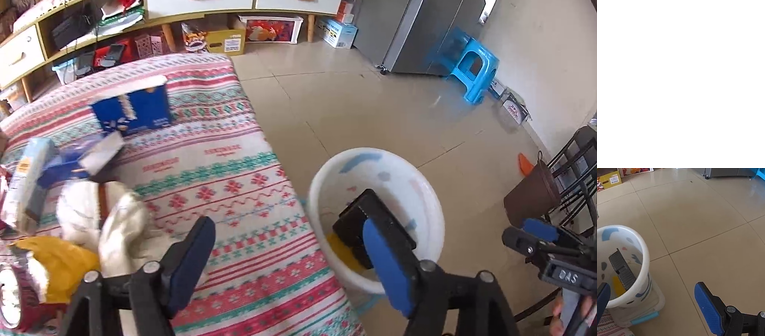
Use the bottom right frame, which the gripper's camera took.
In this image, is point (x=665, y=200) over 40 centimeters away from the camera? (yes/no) yes
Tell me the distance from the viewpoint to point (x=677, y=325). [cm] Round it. 44 centimeters
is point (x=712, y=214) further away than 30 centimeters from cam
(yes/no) yes
